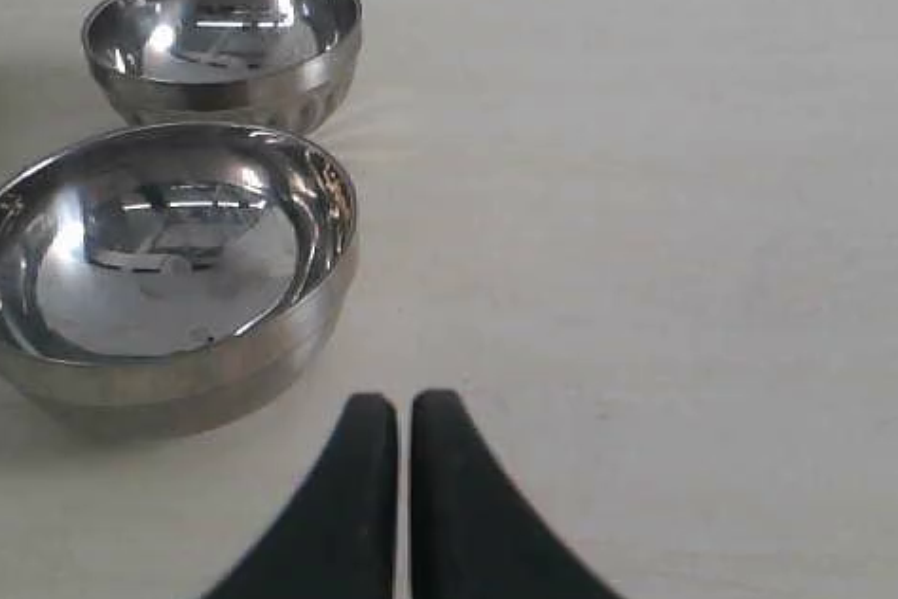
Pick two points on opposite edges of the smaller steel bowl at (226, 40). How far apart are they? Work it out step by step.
True size ≈ 13.3 cm
Opposite edges: (81, 35), (359, 53)
Size in the image = √((359 − 81)² + (53 − 35)²) = 279 px
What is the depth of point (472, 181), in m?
0.46
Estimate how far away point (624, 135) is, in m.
0.49
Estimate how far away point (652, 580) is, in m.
0.29
